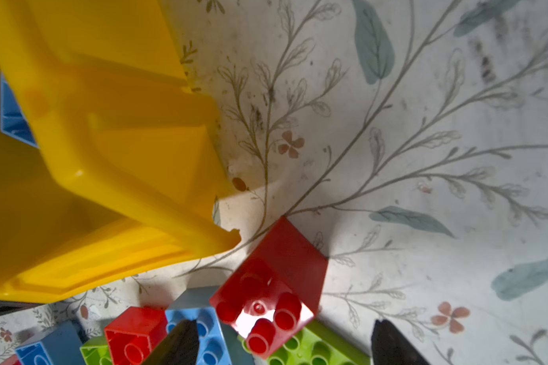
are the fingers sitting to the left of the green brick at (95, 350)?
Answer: nope
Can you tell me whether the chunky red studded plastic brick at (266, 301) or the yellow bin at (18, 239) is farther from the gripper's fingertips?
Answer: the yellow bin
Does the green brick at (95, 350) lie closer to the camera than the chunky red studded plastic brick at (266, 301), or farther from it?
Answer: farther
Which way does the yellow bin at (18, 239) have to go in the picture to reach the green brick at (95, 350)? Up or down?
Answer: down
